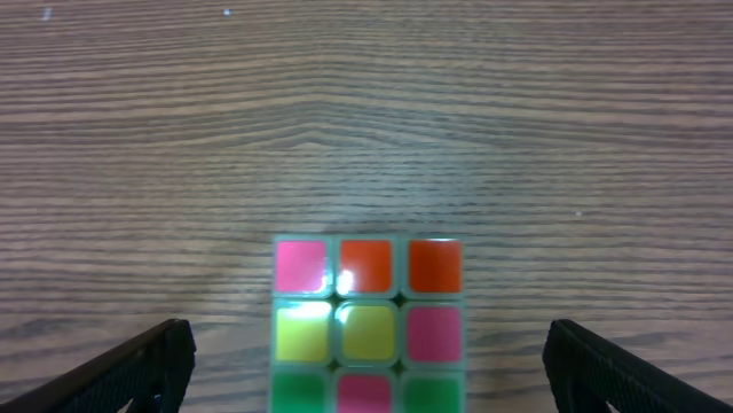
> How far do I shift left or right to line up with the puzzle cube at (369,321)? Answer in a sentence.
Taken left-right from the claw, the puzzle cube at (369,321) is located 0.2 centimetres right.
> How far must the jaws travel forward to reach the level of the puzzle cube at (369,321)? Answer in a sentence.
To be level with the puzzle cube at (369,321), the gripper must still advance 0.9 centimetres.
